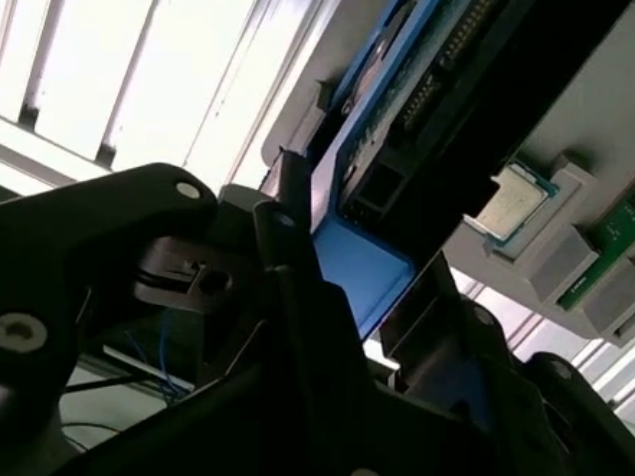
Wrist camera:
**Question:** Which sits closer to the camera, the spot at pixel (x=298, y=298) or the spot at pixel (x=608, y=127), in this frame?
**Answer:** spot at pixel (x=298, y=298)

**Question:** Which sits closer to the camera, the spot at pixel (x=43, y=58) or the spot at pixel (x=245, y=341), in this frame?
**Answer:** spot at pixel (x=245, y=341)

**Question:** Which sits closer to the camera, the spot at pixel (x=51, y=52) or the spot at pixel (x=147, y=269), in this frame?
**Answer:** spot at pixel (x=147, y=269)

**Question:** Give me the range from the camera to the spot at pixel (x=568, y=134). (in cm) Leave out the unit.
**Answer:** 25.0

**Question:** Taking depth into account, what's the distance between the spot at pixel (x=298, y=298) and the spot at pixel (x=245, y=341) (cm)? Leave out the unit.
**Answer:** 1.3

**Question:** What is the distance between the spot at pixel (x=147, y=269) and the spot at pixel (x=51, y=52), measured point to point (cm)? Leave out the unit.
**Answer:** 20.0

